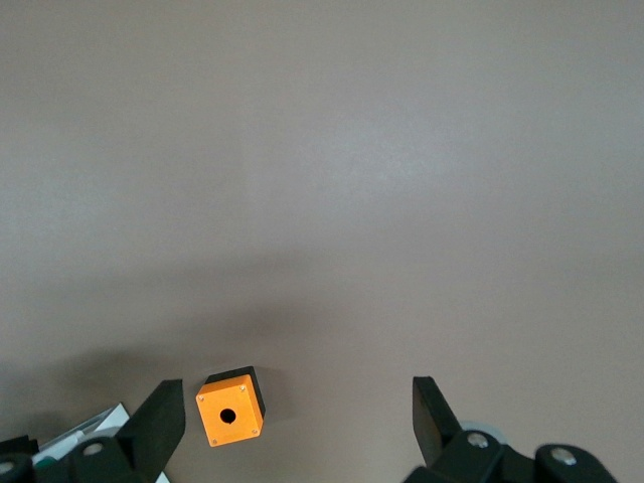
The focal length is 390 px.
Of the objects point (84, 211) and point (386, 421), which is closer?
point (84, 211)

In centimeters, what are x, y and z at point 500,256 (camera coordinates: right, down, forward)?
(26.2, 1.9, 57.7)

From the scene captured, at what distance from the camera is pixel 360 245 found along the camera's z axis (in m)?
0.572

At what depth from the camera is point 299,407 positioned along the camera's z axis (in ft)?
1.969

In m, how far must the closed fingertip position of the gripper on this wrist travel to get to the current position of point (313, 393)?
0.467

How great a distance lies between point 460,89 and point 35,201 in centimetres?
63.1

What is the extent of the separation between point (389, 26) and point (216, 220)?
36.6 cm

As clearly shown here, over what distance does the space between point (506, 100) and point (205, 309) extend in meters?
0.532

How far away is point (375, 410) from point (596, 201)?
1.491ft

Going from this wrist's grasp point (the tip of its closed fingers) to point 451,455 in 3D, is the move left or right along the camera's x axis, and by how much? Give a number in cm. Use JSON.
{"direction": "right", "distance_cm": 4.4}

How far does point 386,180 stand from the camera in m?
0.562

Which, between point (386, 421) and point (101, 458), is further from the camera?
point (386, 421)

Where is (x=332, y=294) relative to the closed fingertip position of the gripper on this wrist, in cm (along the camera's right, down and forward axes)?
(2.3, 1.6, 41.7)

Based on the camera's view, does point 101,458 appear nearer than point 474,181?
Yes

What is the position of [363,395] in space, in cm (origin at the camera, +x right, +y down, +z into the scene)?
(6.1, 23.6, 59.9)

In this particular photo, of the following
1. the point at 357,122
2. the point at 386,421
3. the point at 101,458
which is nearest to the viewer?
the point at 101,458

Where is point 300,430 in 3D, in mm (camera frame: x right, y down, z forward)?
(-37, 292, 605)

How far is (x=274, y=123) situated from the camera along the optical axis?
55.1 cm

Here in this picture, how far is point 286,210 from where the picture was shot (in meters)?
0.565

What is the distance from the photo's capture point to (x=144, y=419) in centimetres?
12.0

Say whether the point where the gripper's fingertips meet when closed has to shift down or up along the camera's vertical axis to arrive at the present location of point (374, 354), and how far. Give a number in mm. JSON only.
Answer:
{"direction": "down", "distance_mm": 110}

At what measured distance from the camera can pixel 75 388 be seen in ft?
1.942

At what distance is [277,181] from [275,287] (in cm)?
15.5

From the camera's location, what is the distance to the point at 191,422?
1.969ft

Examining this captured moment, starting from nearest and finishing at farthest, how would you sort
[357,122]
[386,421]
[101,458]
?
[101,458] < [357,122] < [386,421]

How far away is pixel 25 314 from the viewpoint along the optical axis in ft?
1.894

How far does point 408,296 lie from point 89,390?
1.668 ft
